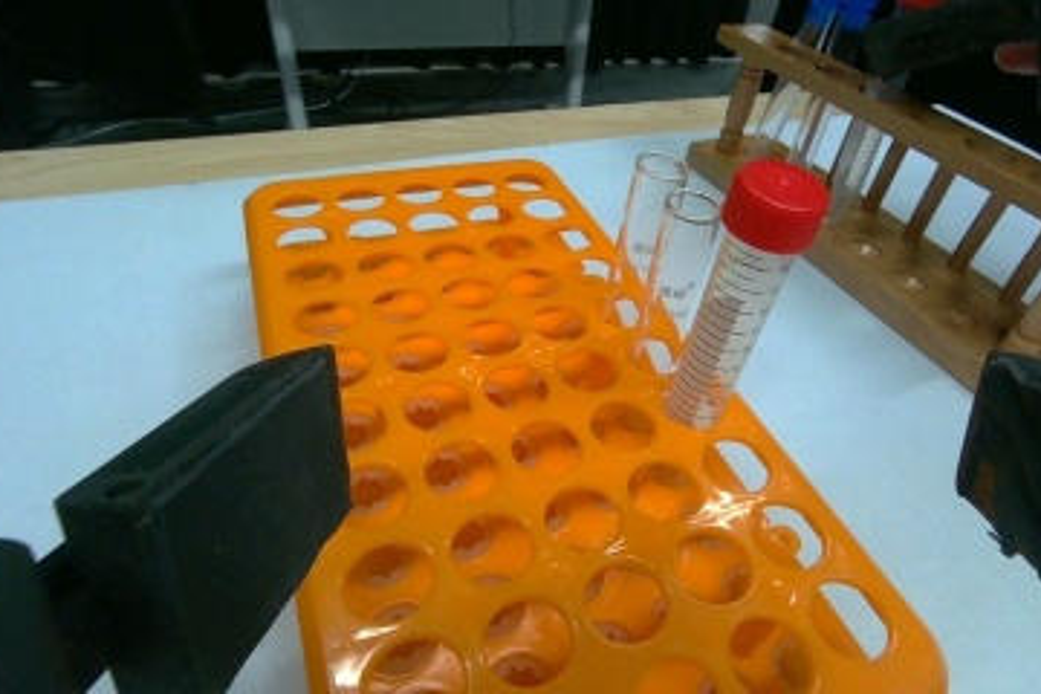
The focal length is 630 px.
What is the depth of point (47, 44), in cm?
146.0
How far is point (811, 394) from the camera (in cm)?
26.3
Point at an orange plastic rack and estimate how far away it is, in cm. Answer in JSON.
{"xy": [565, 553], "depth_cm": 14.2}
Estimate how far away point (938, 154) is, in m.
0.268
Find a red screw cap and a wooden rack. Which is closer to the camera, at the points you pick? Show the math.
Red screw cap: pixel (779, 198), depth ≈ 12.8 cm
Wooden rack: pixel (961, 316), depth ≈ 29.5 cm
Depths: 12.8 < 29.5
Closer to the camera: red screw cap
